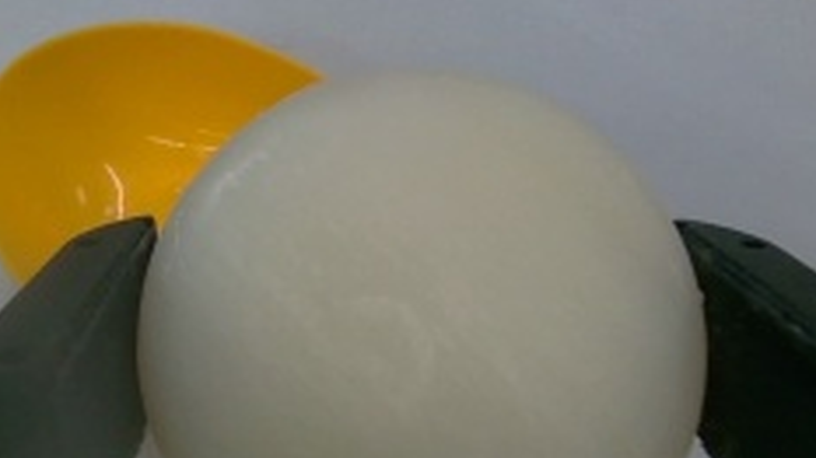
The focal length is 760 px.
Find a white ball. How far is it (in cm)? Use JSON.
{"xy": [425, 347], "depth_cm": 7.4}
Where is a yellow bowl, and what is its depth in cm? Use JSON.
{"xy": [117, 106], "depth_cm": 18.8}
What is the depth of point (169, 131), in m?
0.191
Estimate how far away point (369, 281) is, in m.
0.075
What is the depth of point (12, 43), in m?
0.255
